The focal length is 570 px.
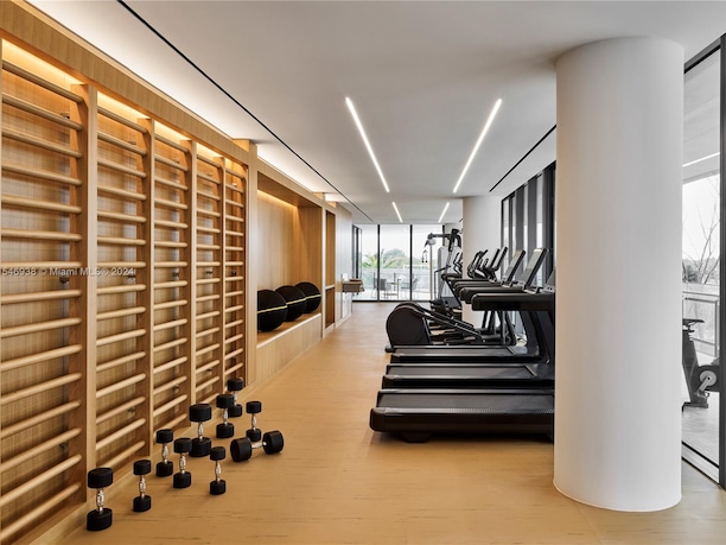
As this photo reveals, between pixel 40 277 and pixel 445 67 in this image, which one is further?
pixel 445 67

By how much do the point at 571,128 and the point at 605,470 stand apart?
1.91 meters

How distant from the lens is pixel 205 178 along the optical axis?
467 cm

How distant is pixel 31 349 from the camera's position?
2678mm

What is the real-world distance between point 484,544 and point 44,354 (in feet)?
7.42

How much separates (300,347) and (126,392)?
15.5ft

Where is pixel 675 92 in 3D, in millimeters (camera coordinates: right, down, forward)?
(1685, -972, 3054)

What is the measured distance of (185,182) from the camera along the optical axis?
4333mm

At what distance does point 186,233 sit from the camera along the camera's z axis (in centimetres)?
432

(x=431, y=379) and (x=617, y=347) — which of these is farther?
(x=431, y=379)

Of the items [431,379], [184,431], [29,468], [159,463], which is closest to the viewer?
[29,468]

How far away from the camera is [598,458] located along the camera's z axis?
123 inches

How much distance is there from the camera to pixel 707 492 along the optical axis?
3297 mm

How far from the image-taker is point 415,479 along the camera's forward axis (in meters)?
3.56

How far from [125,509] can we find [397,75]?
10.0 feet

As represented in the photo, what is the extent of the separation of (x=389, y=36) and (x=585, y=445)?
2505 mm

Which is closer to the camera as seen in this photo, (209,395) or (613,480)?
(613,480)

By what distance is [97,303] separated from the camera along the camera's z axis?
327cm

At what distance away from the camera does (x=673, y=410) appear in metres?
3.09

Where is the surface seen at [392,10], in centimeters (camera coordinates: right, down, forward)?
(14, -127, 275)

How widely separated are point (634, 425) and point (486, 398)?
5.73ft

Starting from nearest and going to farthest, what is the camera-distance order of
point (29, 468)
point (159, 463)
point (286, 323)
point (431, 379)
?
point (29, 468)
point (159, 463)
point (431, 379)
point (286, 323)

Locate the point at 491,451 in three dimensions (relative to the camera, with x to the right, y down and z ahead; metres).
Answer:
(0.92, 1.29, 4.07)
